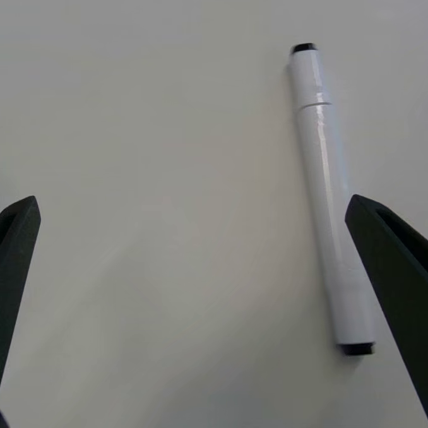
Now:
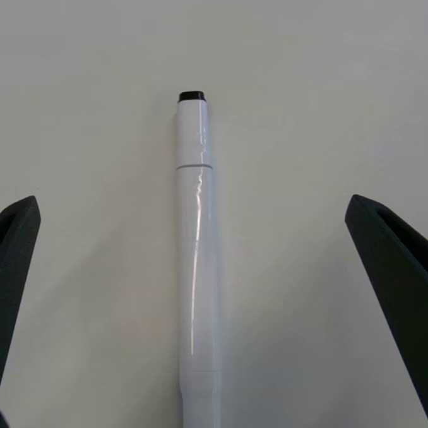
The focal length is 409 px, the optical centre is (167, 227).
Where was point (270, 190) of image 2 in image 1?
[381, 123]
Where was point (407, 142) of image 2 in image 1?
out of view
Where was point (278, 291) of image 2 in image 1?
[400, 204]
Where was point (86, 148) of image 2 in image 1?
[216, 99]
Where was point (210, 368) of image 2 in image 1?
[353, 268]
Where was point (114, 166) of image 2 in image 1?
[243, 113]
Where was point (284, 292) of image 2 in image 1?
[405, 205]
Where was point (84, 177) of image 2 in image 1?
[218, 123]
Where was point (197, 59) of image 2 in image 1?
[302, 18]
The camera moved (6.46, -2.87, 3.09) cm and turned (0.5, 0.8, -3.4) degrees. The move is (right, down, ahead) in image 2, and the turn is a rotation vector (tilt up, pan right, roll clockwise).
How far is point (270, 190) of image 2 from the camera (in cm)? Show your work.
Same point in image 1: (381, 123)
Lens distortion: small
With the camera's turn undone = (381, 123) rotated by (-0.5, -0.8, 3.4) degrees = (379, 140)
Disparity in x = 379 - 270 = 109 px
Pixels from centre = 379 - 167 = 212 px
Depth = (focal length * move right - pixels from centre * move ahead) / disparity = (409 * 6.46 - 212 * 3.09) / 109 = (2642.14 - 655.08) / 109 = 1987.06 / 109 = 18.2 cm
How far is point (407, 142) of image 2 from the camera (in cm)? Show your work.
Same point in image 1: out of view, so can't triangulate
Depth ≈ 18.0 cm
